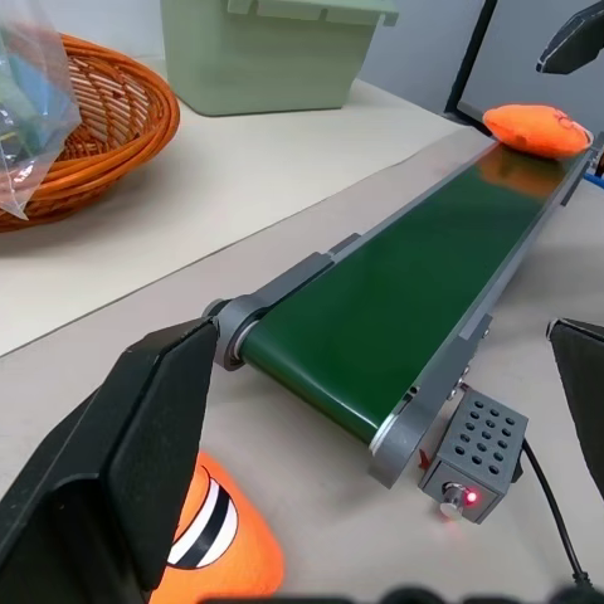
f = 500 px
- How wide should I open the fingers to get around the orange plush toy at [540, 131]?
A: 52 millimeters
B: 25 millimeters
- A
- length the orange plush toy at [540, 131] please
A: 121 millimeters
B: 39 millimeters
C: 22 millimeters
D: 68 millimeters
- A
